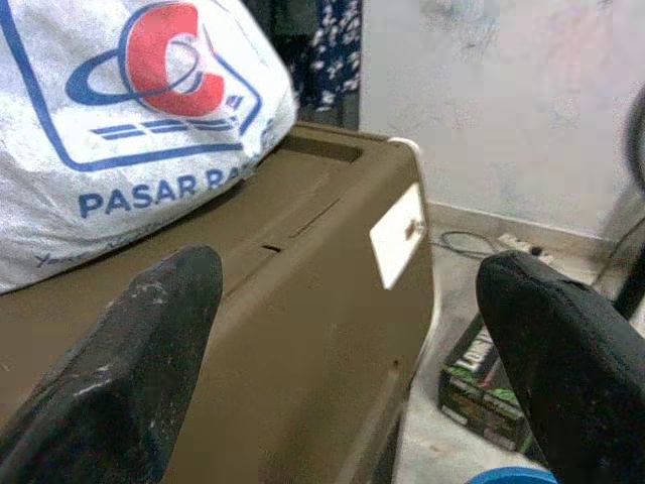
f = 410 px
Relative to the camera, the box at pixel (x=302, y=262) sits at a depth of 0.22 m.
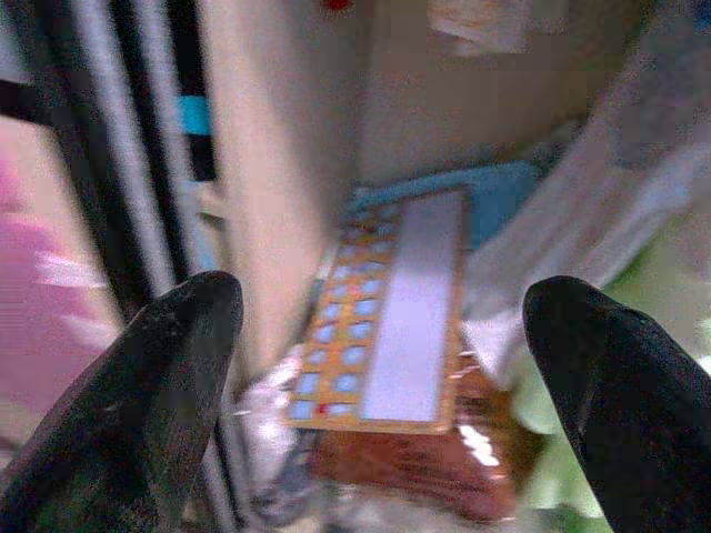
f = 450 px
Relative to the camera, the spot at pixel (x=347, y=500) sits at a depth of 0.58 m.
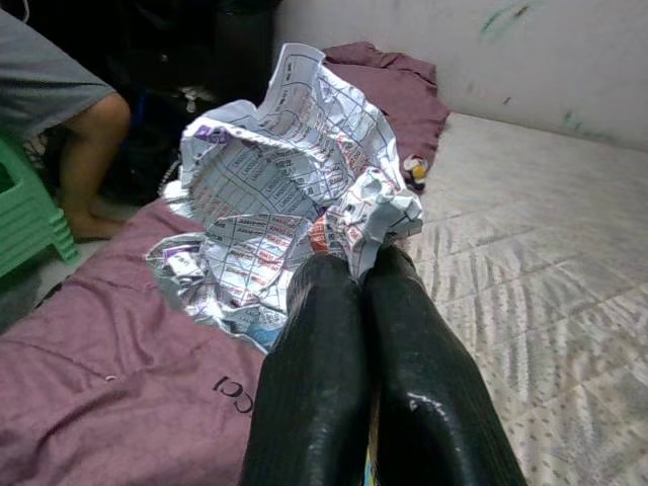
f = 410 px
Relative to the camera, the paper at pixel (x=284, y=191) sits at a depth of 0.12 m.
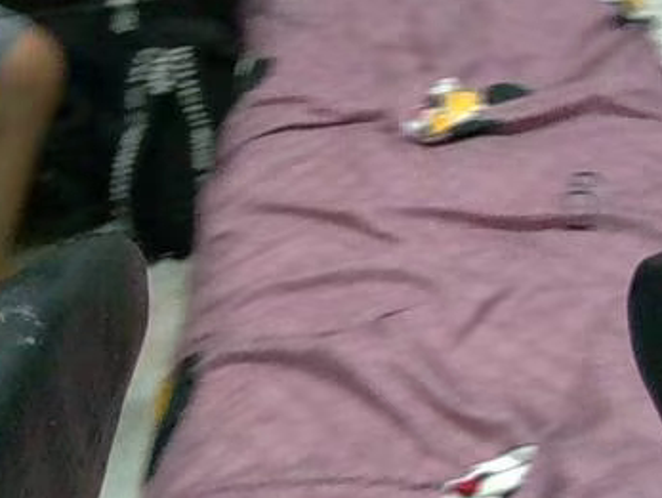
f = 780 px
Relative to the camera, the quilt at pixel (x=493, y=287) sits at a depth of 0.55 m.
